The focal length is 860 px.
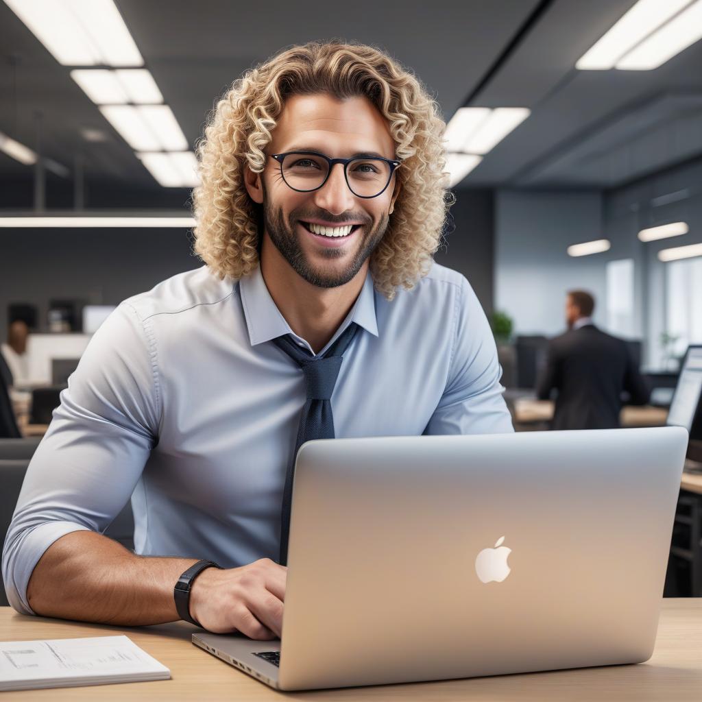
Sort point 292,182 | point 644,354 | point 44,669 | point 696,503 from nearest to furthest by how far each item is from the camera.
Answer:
point 44,669 → point 292,182 → point 696,503 → point 644,354

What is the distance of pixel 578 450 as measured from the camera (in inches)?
36.5

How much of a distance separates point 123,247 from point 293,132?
35.1ft

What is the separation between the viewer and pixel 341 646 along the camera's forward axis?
2.93 ft

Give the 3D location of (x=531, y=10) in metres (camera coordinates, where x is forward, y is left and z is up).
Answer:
(5.22, -1.10, 2.08)

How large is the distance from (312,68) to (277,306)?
0.42 meters

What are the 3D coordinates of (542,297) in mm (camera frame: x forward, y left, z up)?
(11531, -2582, 725)

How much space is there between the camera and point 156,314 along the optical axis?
1.44 metres

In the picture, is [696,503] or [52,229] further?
[52,229]

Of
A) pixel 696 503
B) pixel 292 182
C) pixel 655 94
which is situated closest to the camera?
pixel 292 182

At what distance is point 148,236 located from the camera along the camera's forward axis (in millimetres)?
11797

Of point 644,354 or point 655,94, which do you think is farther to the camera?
point 644,354

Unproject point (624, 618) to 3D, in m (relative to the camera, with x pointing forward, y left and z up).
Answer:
(1.01, -0.32, -0.32)

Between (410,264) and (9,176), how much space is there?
10.6 metres

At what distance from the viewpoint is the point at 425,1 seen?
16.5 ft

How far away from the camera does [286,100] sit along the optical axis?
152cm

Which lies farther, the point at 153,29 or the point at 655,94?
the point at 655,94

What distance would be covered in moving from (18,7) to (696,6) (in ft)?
13.0

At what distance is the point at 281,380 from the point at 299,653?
627 millimetres

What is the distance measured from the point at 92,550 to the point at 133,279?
35.6 feet

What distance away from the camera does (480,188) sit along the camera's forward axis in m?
11.8

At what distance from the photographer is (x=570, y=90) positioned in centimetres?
699

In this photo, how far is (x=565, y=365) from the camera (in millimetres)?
5750
